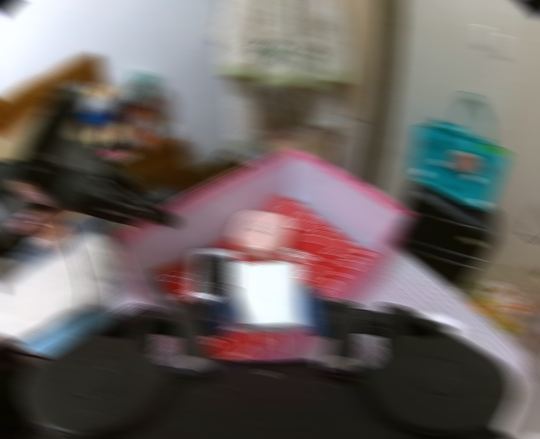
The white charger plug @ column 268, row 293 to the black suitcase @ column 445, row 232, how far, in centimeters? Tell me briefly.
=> Best guess: 81.8 cm.
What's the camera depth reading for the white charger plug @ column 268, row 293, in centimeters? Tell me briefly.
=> About 12.8 cm.
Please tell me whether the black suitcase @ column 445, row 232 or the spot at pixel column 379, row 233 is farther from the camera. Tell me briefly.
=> The black suitcase @ column 445, row 232 is the more distant one.
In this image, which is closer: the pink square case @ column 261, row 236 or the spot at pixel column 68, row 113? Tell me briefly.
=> The spot at pixel column 68, row 113 is the nearer one.
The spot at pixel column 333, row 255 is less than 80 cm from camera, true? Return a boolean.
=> True
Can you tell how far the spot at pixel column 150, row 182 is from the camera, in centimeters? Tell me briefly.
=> Somewhere near 111.6 cm.
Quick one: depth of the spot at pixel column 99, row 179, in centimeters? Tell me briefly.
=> 19.5 cm or so.
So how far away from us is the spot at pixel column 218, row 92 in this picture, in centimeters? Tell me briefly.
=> Roughly 137.7 cm.
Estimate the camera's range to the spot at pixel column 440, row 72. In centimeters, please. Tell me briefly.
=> The spot at pixel column 440, row 72 sits about 58.5 cm away.
